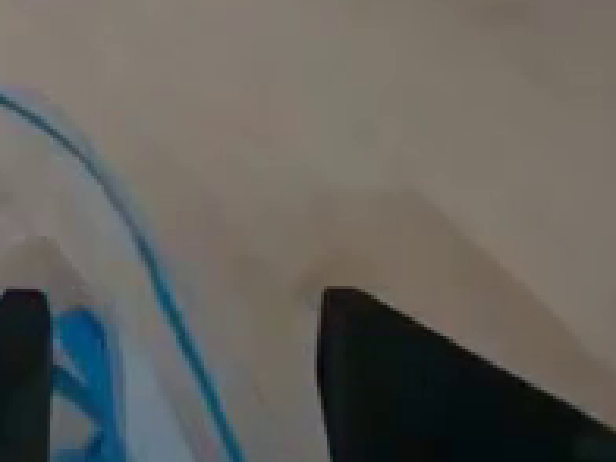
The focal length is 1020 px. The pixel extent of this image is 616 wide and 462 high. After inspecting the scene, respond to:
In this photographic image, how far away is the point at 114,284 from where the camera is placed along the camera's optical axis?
0.956ft

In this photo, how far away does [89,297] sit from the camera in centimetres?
29.2

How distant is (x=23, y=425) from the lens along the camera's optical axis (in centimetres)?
8.5

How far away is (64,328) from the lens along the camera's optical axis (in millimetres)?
290

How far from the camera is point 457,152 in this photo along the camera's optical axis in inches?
11.04

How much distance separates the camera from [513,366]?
265mm

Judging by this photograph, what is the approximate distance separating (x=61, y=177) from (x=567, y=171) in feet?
0.466

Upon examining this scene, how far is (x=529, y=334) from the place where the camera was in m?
0.266

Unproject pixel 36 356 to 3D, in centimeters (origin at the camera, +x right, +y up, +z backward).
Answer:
(-2.4, -1.1, -8.8)

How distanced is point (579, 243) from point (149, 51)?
0.133m

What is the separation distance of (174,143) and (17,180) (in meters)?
0.052

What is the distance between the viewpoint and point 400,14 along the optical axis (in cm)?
29.3

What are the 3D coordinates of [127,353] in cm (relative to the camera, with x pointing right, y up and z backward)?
(-5.1, -3.4, -28.5)

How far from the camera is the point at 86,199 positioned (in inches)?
11.79

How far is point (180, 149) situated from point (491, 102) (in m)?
0.087

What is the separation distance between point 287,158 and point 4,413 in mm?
217

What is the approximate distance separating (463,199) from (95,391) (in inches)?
4.43

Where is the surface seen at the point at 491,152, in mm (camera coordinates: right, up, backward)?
(46, 21, -279)
